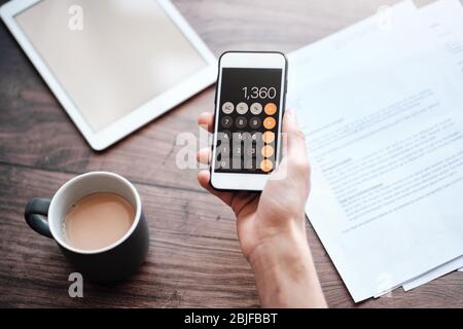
* **the smartphone @ (248, 119) distance to camera:** 80.4 centimetres
* **nearer item, the surface at (147, 121) vs the black coffee mug @ (102, 257):** the black coffee mug @ (102, 257)
* **the surface at (192, 7) camera distance:** 92.5 centimetres
